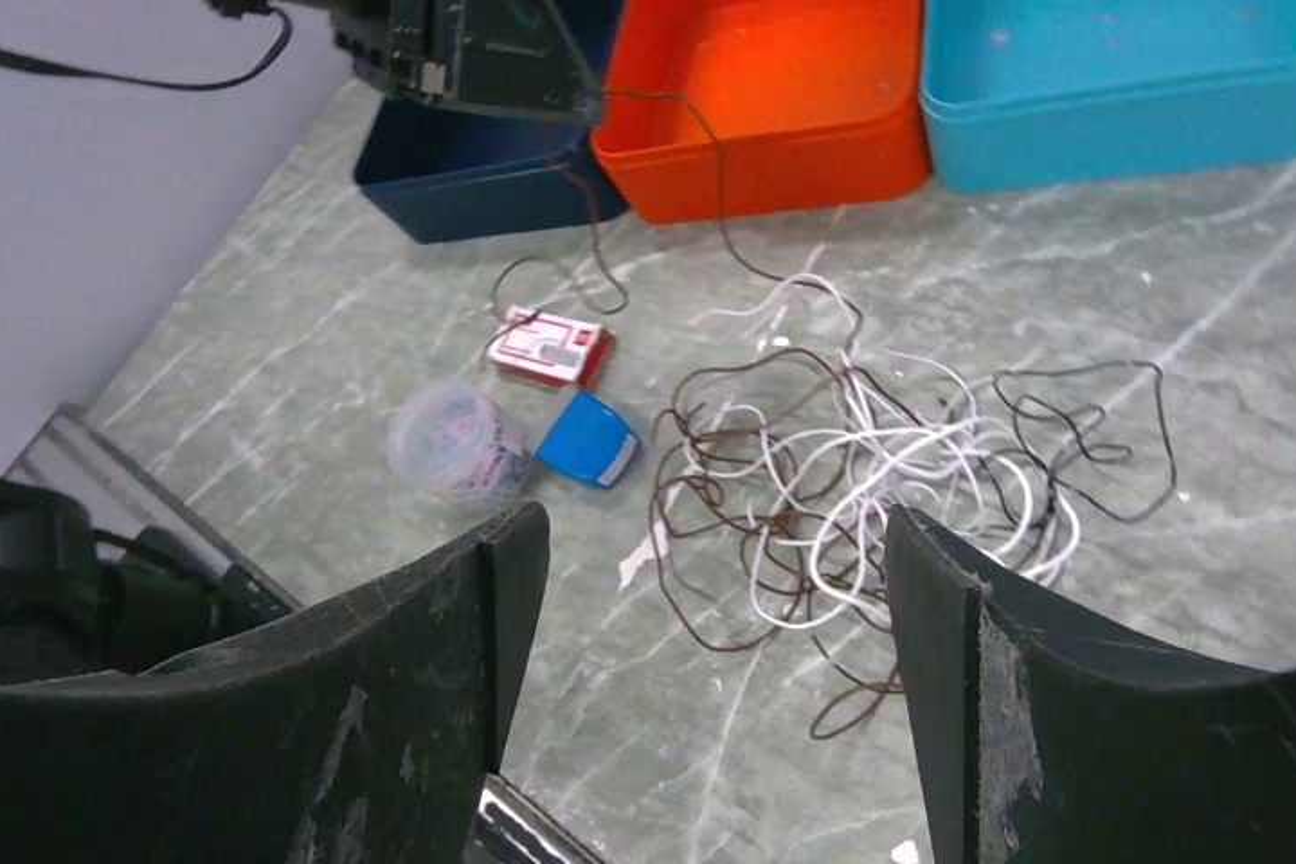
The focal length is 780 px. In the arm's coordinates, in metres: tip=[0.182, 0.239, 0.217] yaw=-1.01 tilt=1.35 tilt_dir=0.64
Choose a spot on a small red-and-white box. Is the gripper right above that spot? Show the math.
Small red-and-white box: pixel (553, 350)
Where the gripper would land: (898, 686)
Error right in the picture ~ -0.178 m
Error up in the picture ~ 0.189 m
Picture right, in the arm's axes = (cos(yaw), sin(yaw)) = (cos(-1.01), sin(-1.01)) = (0.532, -0.847)
Picture up, in the arm's axes = (-sin(yaw), cos(yaw)) = (0.847, 0.532)
Move = error right * picture right + error up * picture up = -0.178 * (0.532, -0.847) + 0.189 * (0.847, 0.532) = (0.065, 0.251) m
New position = tip + move = (0.182, 0.239) + (0.065, 0.251) = (0.247, 0.490) m
Length of the move = sqrt(0.065**2 + 0.251**2) = 0.259 m
Lined up (within 0.02 m)? 0.259 >= 0.02, so no
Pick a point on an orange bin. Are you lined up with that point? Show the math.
Orange bin: pixel (791, 71)
Where the gripper would land: (898, 686)
Error right in the picture ~ -0.035 m
Error up in the picture ~ 0.375 m
Picture right, in the arm's axes = (cos(yaw), sin(yaw)) = (cos(-1.01), sin(-1.01)) = (0.532, -0.847)
Picture up, in the arm's axes = (-sin(yaw), cos(yaw)) = (0.847, 0.532)
Move = error right * picture right + error up * picture up = -0.035 * (0.532, -0.847) + 0.375 * (0.847, 0.532) = (0.299, 0.229) m
New position = tip + move = (0.182, 0.239) + (0.299, 0.229) = (0.481, 0.468) m
Length of the move = sqrt(0.299**2 + 0.229**2) = 0.377 m
Lined up (within 0.02 m)? 0.377 >= 0.02, so no
